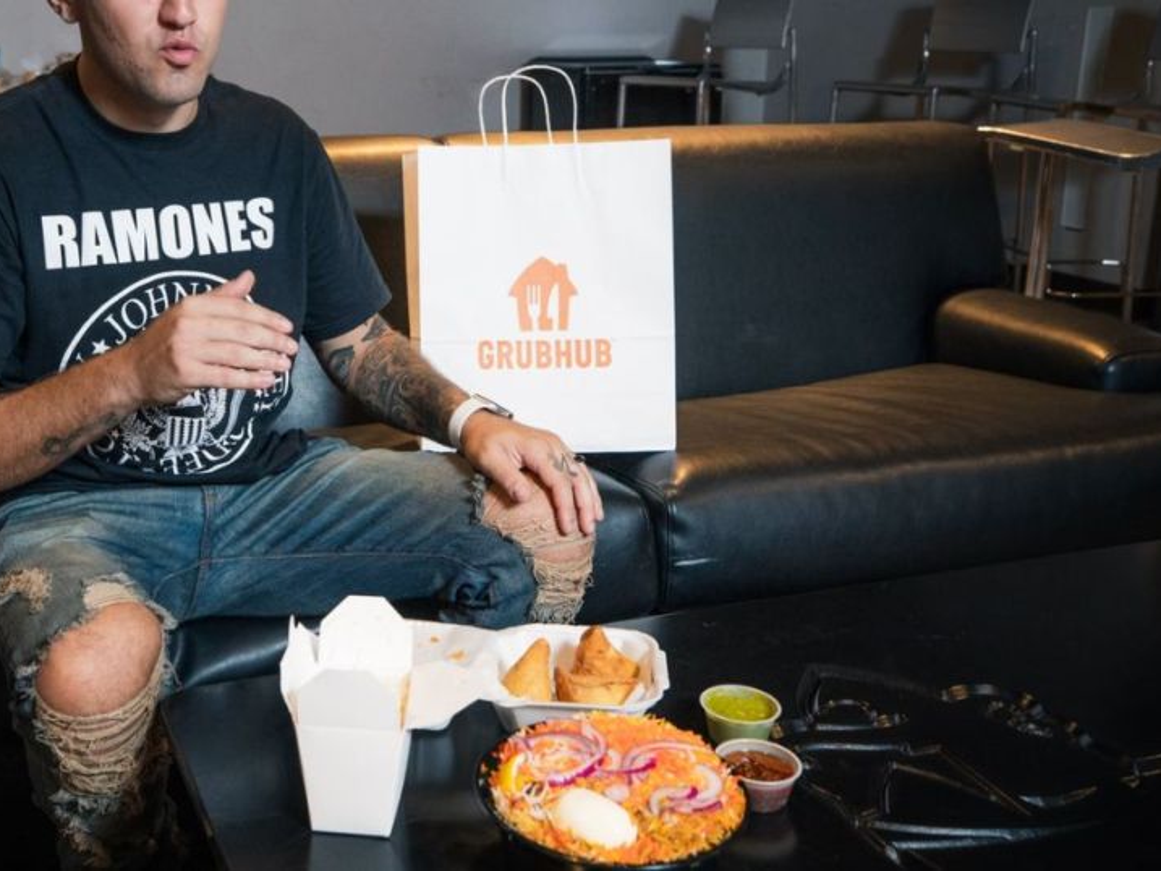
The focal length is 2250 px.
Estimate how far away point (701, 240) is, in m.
3.08
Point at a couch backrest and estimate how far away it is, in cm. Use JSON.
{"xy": [744, 253], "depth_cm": 310.8}
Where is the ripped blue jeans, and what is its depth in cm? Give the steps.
Location: (224, 578)
Edge pixels: (0, 653), (476, 497)
Apparent size = sqrt((476 - 0)**2 + (653 - 497)**2) = 501 px
Real size ~ 51.0 cm
Distance from the camera = focal length * real size / apparent size = 2250 * 51.0 / 501 = 229.0 cm
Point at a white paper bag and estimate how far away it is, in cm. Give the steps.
Location: (549, 284)
Edge pixels: (491, 81), (643, 450)
Apparent size = sqrt((643 - 491)**2 + (450 - 81)**2) = 399 px
Real size ~ 48.1 cm
Distance from the camera = focal length * real size / apparent size = 2250 * 48.1 / 399 = 271.2 cm
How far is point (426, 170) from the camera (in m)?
2.69
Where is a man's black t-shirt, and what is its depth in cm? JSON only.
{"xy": [119, 259], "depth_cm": 227.9}
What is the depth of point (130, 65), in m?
2.25
